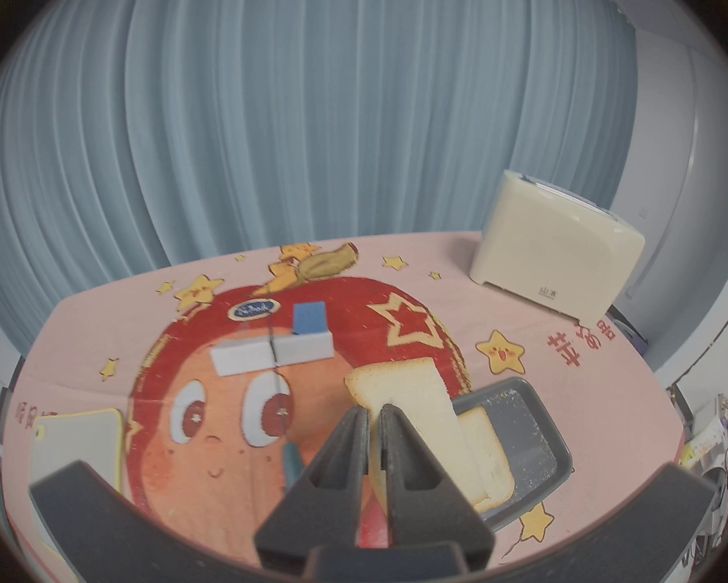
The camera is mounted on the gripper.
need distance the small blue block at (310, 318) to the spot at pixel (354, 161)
713 millimetres

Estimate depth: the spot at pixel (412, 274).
316 millimetres

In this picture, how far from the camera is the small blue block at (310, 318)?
243 millimetres

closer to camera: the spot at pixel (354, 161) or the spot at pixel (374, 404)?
the spot at pixel (374, 404)

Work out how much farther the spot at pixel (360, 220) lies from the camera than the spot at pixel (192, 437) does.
786 millimetres

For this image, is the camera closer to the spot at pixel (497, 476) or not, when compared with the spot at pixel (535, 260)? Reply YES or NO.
YES

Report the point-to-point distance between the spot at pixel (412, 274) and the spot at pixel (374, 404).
251 millimetres

